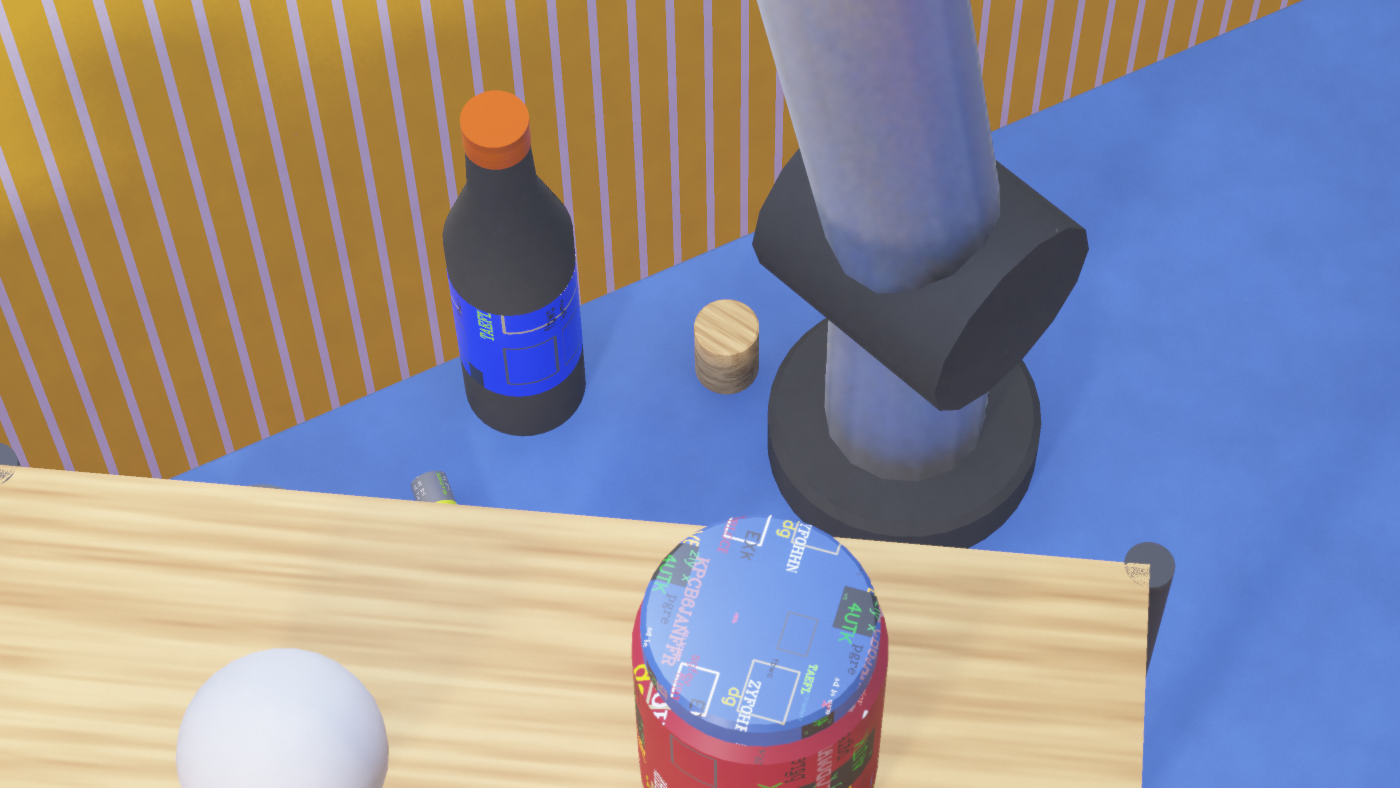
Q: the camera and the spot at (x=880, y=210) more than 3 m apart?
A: No.
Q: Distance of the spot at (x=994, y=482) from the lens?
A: About 1.50 m.
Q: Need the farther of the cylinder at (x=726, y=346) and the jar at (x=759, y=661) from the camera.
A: The cylinder.
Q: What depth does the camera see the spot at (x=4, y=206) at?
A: About 1.91 m.
